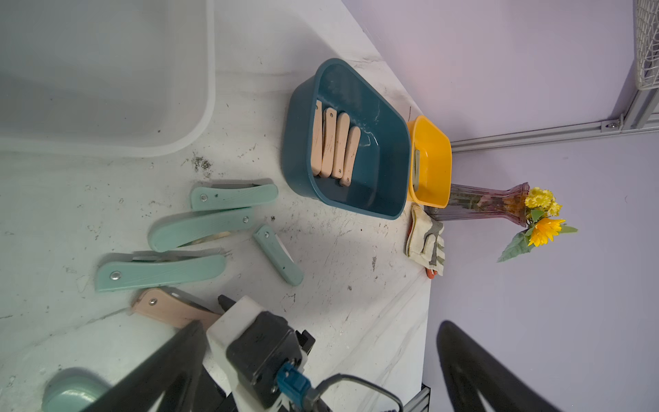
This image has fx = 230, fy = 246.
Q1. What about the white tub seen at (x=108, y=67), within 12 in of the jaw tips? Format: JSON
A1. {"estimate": true}

